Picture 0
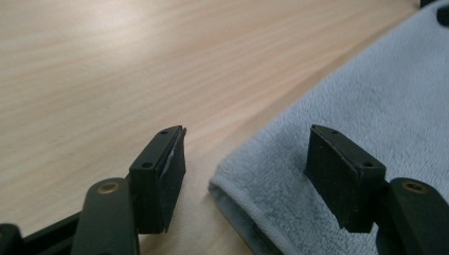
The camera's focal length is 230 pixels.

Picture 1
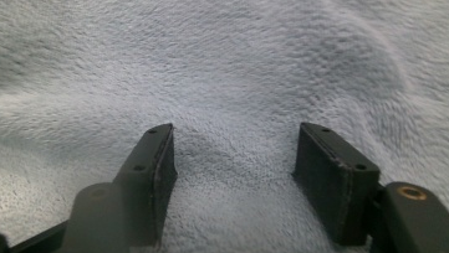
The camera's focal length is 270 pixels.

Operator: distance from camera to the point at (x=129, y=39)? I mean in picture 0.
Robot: Around 6.1 inches
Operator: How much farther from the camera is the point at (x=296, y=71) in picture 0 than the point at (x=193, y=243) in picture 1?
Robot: 3.4 inches
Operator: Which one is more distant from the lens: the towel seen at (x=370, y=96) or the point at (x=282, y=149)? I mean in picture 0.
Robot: The towel seen at (x=370, y=96)
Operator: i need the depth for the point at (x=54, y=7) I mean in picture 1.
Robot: Around 6.7 inches
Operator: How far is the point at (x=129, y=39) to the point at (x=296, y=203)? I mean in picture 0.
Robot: Around 5.7 inches
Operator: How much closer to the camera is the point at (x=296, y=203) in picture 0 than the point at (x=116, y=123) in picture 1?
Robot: 1.5 inches
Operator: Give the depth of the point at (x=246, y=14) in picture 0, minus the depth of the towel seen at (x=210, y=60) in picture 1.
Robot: 1.8 inches
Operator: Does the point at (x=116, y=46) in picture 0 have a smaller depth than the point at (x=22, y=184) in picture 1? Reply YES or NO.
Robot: NO
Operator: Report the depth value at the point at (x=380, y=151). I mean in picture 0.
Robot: Around 5.2 inches
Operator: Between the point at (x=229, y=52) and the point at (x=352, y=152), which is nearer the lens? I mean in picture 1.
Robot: The point at (x=352, y=152)
